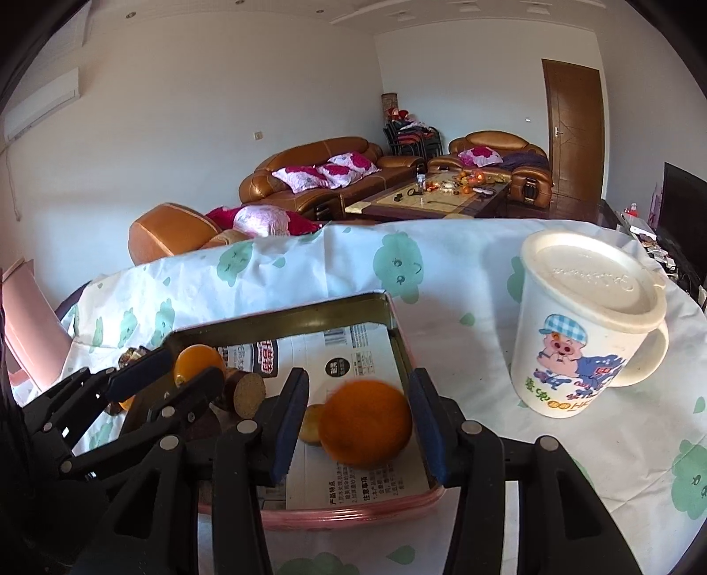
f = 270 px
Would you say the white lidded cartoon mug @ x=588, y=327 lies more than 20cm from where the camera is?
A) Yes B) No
B
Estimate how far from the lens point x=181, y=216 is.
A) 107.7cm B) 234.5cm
A
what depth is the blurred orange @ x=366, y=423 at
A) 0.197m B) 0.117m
B
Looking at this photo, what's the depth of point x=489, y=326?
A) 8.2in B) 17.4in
A
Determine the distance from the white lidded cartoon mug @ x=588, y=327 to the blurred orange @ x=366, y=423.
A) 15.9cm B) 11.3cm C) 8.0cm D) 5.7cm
B
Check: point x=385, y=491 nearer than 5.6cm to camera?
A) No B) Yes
A
